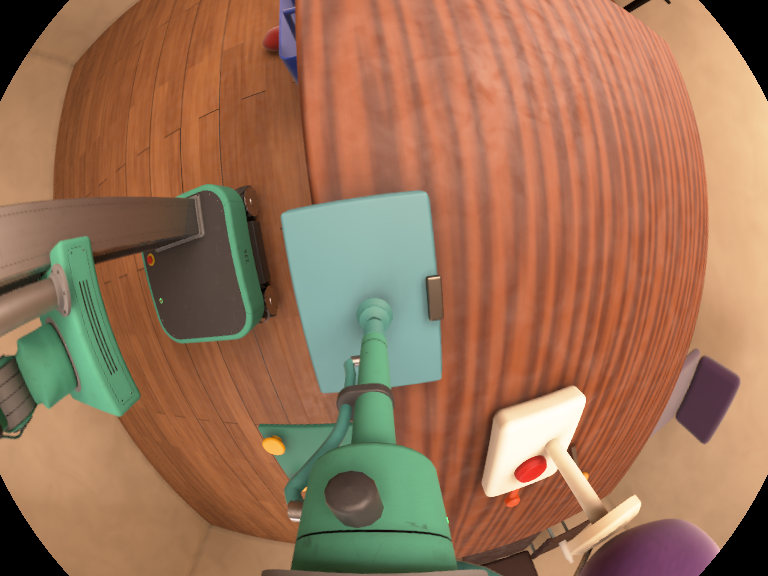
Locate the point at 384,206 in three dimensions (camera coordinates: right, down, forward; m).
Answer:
(0.000, -0.071, 0.216)

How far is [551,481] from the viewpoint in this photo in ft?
1.377

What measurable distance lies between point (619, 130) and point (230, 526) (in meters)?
4.128

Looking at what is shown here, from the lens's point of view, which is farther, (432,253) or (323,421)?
(323,421)

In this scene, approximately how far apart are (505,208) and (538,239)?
5.9 centimetres

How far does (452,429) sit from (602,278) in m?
0.319

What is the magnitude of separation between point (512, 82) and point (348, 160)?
0.228 meters

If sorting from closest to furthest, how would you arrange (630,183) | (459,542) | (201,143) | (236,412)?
(630,183) < (459,542) < (201,143) < (236,412)

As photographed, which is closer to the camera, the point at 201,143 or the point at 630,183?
the point at 630,183

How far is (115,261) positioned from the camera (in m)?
0.930

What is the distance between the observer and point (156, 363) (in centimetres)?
110.4

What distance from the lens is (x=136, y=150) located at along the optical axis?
0.781m

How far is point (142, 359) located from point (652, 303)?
227.1 cm

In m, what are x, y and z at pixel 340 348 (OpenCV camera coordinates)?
(-0.043, 0.060, 0.250)

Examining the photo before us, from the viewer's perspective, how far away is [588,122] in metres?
0.223

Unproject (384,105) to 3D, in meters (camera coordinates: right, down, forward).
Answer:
(0.001, -0.193, 0.224)

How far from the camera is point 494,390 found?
0.319m

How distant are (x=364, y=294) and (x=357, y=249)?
4.2cm

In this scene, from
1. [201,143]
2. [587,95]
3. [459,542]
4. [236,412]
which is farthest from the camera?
[236,412]

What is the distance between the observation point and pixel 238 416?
3.921 ft

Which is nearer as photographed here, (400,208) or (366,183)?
(400,208)

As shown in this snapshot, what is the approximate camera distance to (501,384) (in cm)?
31.7

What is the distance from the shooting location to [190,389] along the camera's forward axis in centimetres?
114.9
